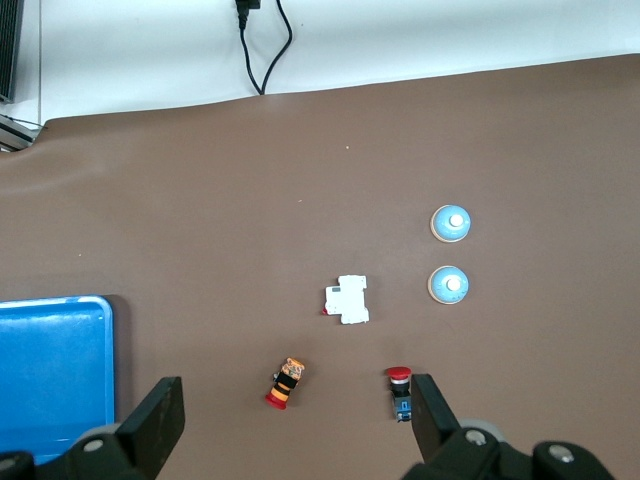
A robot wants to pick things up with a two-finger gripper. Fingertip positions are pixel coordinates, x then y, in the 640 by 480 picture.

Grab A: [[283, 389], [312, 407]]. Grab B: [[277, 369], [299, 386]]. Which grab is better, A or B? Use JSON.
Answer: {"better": "B", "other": "finger_hits_object"}

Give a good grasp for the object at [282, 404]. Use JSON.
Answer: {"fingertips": [[272, 372], [301, 388]]}

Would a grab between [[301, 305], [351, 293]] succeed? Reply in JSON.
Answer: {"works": false, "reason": "finger_hits_object"}

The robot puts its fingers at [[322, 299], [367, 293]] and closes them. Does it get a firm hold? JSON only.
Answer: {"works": true}

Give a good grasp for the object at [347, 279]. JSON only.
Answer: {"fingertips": [[320, 300], [368, 297]]}

